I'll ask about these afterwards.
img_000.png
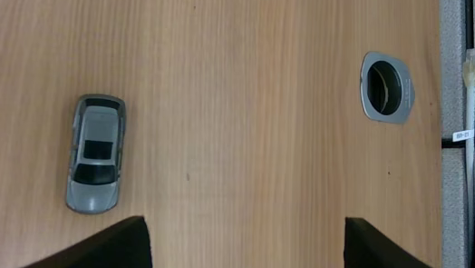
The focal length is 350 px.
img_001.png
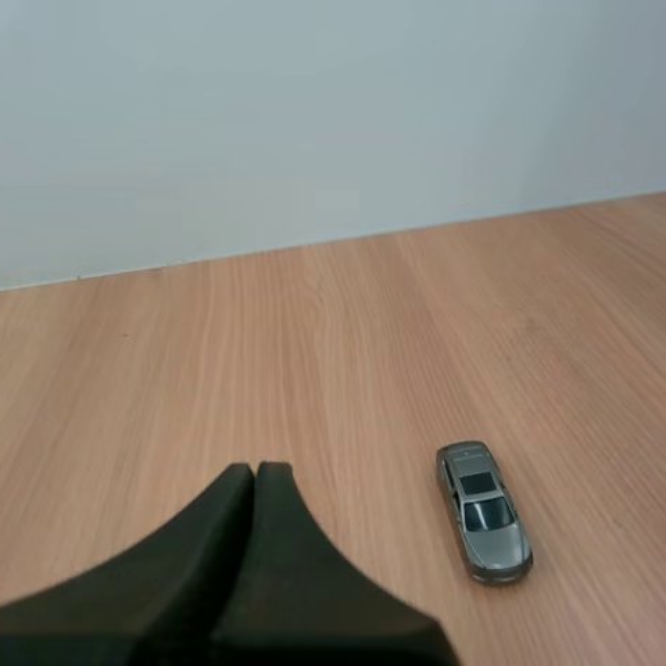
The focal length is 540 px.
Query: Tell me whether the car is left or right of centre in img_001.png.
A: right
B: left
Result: A
